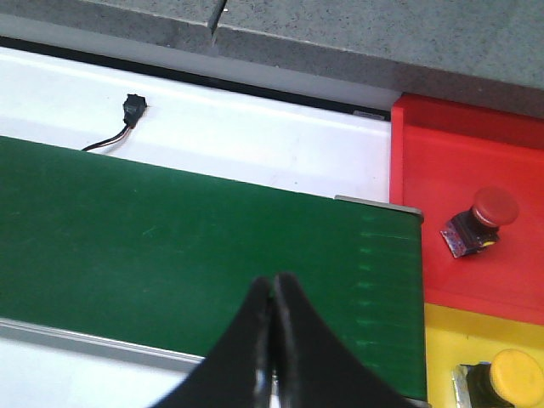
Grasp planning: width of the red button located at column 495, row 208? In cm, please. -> About 3.8 cm.
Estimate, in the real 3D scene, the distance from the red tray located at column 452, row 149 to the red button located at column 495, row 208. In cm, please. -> About 15.3 cm.
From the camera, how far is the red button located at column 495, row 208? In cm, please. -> About 36.6 cm.
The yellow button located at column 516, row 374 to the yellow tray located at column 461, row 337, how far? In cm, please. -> About 8.7 cm.
